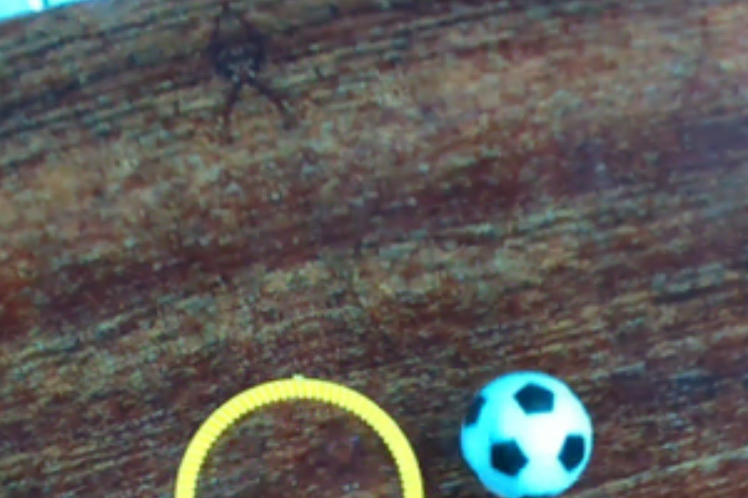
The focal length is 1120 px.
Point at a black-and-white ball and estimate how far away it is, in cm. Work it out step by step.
Position in the image: (524, 436)
Edge pixels: (476, 477), (578, 396)
Size in pixels = sqrt((578 - 476)^2 + (477 - 396)^2) = 130 px
Physical size ≈ 3.4 cm
Distance = focal length * physical size / size in pixels = 1120 * 3.4 / 130 = 29.3 cm
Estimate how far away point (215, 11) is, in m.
0.325
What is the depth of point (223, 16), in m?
0.326
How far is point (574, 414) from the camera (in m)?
0.296
